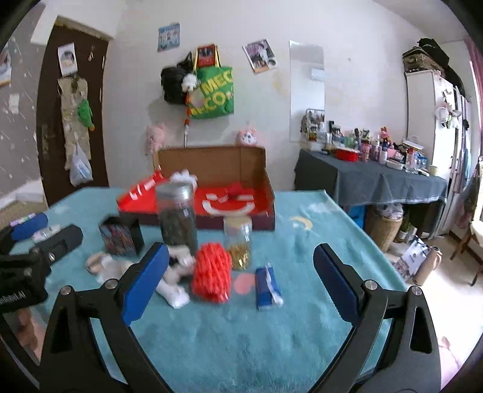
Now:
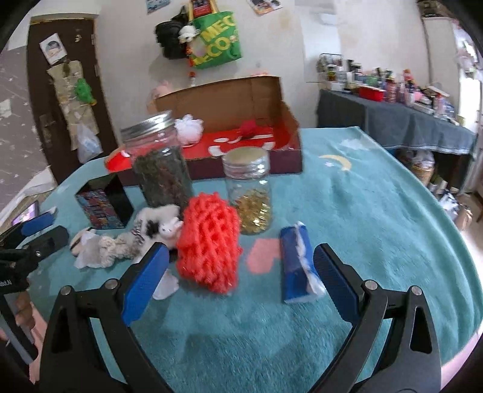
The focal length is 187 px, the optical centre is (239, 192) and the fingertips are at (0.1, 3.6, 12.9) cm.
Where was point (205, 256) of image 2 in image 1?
[214, 279]
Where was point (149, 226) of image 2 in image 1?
[169, 258]
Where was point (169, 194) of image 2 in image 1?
[183, 238]
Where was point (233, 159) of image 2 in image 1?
[229, 222]
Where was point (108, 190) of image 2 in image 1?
[132, 227]
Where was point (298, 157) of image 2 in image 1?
[272, 221]
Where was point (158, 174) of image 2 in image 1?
[178, 224]
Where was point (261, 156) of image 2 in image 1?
[247, 222]
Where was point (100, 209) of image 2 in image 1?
[120, 240]
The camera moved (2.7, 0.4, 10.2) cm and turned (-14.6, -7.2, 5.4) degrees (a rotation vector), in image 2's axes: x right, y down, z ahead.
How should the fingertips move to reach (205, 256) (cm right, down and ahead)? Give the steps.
Match in image 1: (214, 279)
Lens distortion: small
Corrected for the turn = (214, 279) rotated by (14.6, 7.2, -5.4) degrees = (244, 227)
Shift in x = 244 - 205 = 39 px
Pixels from centre = 244 - 239 = 5 px
Depth = (focal length × move right - pixels from centre × move ahead) / shift = (187 × 2.7 - 5 × 10.2) / 39 = (504.9 - 51) / 39 = 453.9 / 39 = 11.6 cm
Right of the camera ≈ -2.2 cm
Down from the camera ≈ 4.2 cm
Offset = (right, down, depth) - fingertips = (-2.2, 4.2, 11.6) - (0.1, 3.6, 12.9) = (-2.3, 0.6, -1.3) cm
Between the fingers? maybe
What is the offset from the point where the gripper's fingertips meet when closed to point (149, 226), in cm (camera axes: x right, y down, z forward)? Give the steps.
Match in image 1: (169, 258)
Lens distortion: small
Corrected for the turn = (169, 258) rotated by (14.6, 7.2, -5.4) degrees = (202, 211)
Shift in x = 202 - 149 = 53 px
Pixels from centre = 202 - 239 = -37 px
Depth = (focal length × move right - pixels from centre × move ahead) / shift = (187 × 2.7 - (-37) × 10.2) / 53 = (504.9 - (-377.4)) / 53 = 882.3 / 53 = 16.6 cm
Right of the camera ≈ -8.9 cm
Down from the camera ≈ 3.3 cm
Offset = (right, down, depth) - fingertips = (-8.9, 3.3, 16.6) - (0.1, 3.6, 12.9) = (-9.0, -0.3, 3.7) cm
Between the fingers? no
